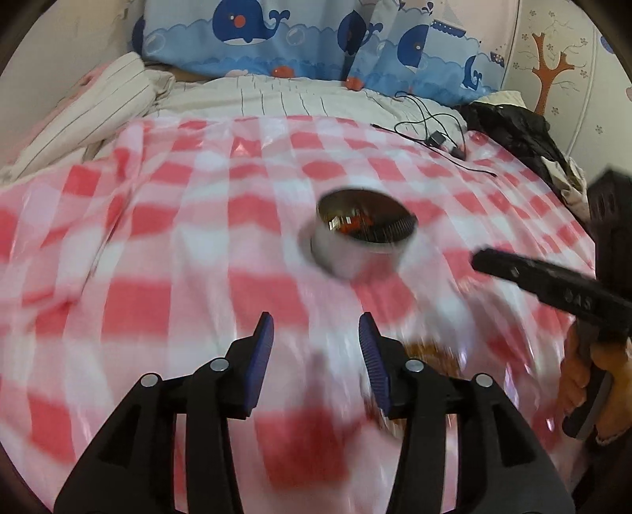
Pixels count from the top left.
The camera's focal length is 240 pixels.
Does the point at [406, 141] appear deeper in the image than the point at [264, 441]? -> yes
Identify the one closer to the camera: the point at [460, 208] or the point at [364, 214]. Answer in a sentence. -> Checking the point at [460, 208] against the point at [364, 214], the one with less depth is the point at [364, 214].
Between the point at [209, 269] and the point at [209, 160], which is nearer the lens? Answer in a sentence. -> Between the point at [209, 160] and the point at [209, 269], the one closer to the camera is the point at [209, 269].
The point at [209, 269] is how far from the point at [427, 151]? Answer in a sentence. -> From the point at [427, 151] to the point at [209, 269] it is 54.9 centimeters.
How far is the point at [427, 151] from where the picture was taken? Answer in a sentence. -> The picture puts the point at [427, 151] at a depth of 49.8 centimeters.
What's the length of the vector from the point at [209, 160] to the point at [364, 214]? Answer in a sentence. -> A straight line from the point at [209, 160] to the point at [364, 214] would be 25.1 centimeters long.
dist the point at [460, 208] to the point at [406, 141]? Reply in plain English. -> Straight-line distance, the point at [460, 208] to the point at [406, 141]: 28.7 centimeters.
